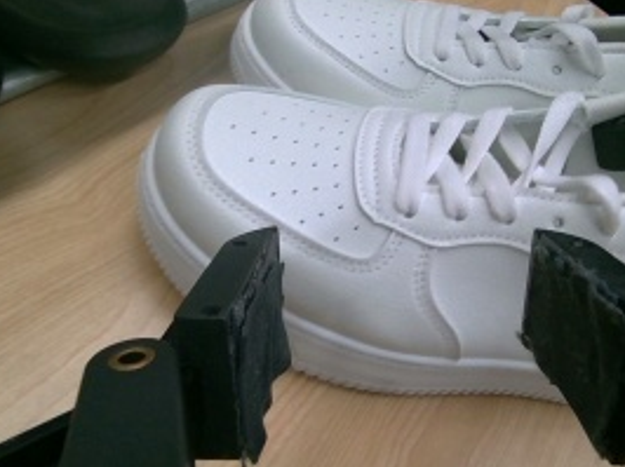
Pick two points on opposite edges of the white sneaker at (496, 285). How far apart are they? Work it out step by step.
True size ≈ 10.6 cm
Edges: (495, 390), (498, 110)
Size in pixels = √((498 - 495)² + (390 - 110)²) = 280 px
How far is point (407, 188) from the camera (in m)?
0.168
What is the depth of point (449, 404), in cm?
21.6
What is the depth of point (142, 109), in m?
0.241
